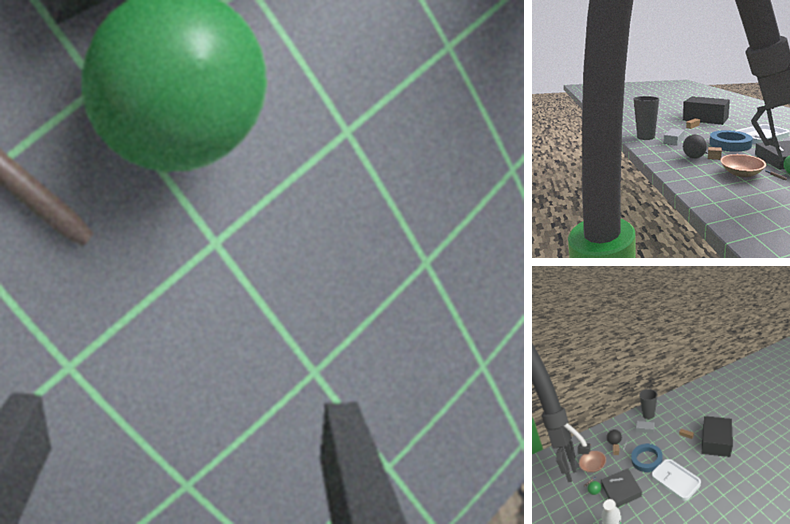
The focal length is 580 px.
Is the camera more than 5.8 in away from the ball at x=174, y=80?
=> No
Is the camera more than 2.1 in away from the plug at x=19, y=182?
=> Yes
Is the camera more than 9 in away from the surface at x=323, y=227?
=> No
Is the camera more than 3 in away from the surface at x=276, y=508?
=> Yes
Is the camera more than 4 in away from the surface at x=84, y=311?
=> Yes
